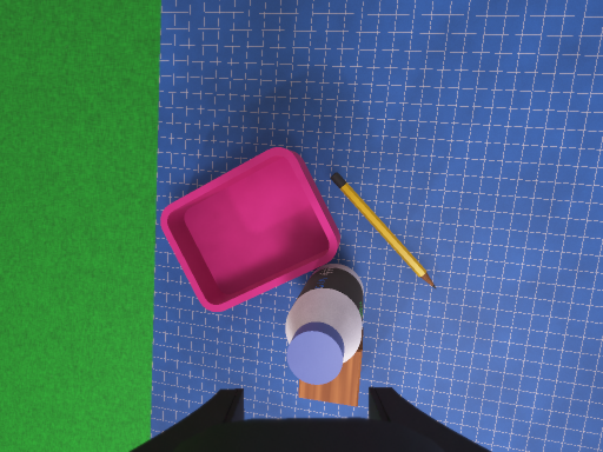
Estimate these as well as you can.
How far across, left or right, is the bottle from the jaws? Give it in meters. right: 0.011 m
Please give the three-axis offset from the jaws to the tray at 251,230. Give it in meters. left: 0.045 m, up: 0.060 m and forward: 0.182 m
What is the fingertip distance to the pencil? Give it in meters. about 0.181 m
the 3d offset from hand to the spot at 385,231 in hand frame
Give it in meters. right: 0.063 m, up: 0.060 m and forward: 0.159 m
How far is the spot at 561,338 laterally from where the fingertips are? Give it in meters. right: 0.196 m
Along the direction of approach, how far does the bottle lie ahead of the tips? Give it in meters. about 0.072 m
